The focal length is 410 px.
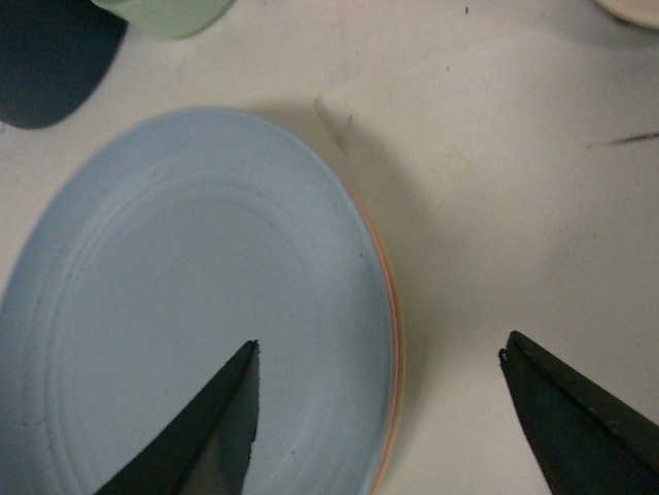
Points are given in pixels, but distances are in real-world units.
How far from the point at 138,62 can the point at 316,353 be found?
0.848 ft

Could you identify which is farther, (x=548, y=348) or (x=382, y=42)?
(x=382, y=42)

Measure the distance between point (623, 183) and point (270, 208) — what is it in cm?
15.0

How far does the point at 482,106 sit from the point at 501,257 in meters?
0.069

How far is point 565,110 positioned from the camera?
0.546 feet

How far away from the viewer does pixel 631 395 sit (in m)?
0.140

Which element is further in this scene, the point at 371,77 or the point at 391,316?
the point at 371,77

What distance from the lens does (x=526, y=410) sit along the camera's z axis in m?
0.092

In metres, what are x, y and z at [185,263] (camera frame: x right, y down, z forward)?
(-0.078, 0.006, 0.222)

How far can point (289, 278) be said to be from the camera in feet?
0.631

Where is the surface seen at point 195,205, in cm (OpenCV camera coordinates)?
(-7.5, -2.6, 22.7)

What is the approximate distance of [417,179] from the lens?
0.188 metres

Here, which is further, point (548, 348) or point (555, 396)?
point (548, 348)

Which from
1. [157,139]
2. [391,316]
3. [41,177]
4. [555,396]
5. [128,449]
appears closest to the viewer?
[555,396]

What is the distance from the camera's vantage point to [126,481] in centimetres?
6.1

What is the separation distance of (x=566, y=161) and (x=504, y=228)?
36 mm

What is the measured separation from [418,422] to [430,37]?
0.180 metres

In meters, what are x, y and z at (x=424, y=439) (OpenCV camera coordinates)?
(0.038, 0.075, 0.164)

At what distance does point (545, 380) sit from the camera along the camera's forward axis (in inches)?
3.30

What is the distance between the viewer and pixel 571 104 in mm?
166

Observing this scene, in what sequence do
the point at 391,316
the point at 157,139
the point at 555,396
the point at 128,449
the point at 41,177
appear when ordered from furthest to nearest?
the point at 41,177
the point at 157,139
the point at 128,449
the point at 391,316
the point at 555,396

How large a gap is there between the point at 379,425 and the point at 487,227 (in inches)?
3.55

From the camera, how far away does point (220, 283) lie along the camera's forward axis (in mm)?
210
